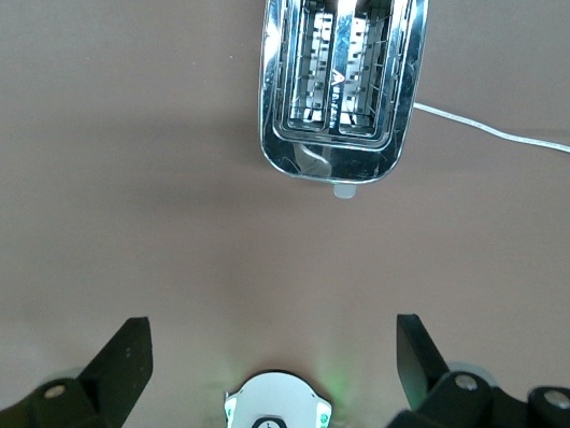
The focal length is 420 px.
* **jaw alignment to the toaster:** 55 millimetres right, then 147 millimetres up
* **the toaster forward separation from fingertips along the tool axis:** 257 millimetres
